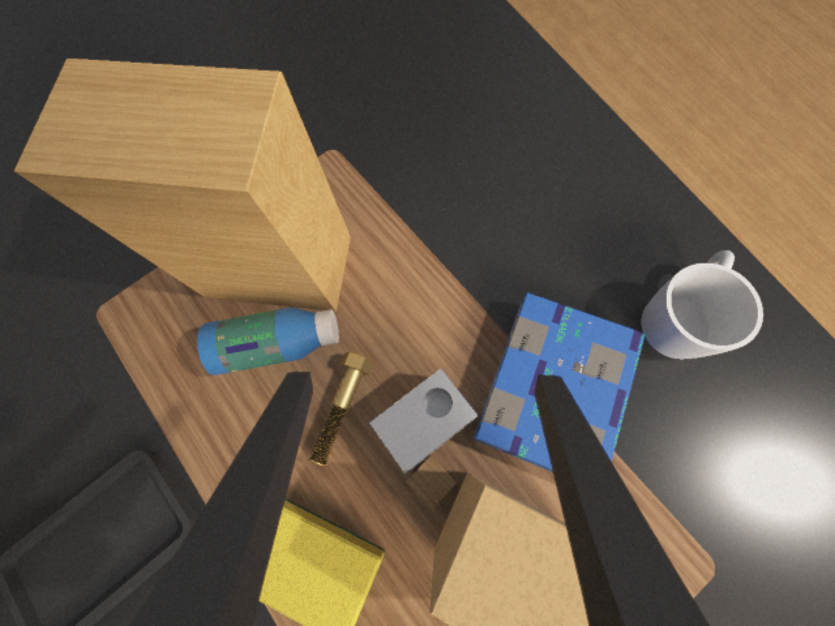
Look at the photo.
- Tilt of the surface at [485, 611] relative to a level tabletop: 0 deg
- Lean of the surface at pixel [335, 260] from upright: 0 deg
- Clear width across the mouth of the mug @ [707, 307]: 64 millimeters
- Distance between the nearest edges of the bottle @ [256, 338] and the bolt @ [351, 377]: 11 millimeters
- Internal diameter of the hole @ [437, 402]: 23 millimeters
